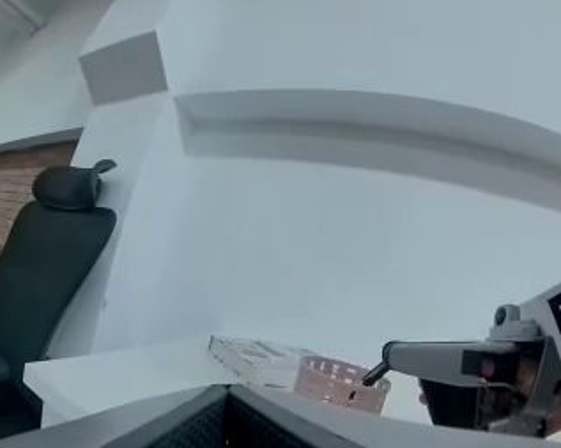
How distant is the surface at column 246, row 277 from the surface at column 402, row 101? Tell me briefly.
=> roughly 0.676 m
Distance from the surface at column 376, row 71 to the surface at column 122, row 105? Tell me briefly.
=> 0.875 m
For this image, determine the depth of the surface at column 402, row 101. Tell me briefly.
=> Depth: 0.713 m.
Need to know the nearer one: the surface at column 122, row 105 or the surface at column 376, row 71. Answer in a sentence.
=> The surface at column 376, row 71 is closest.
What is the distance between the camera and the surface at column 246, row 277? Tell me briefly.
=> 0.803 m or so.
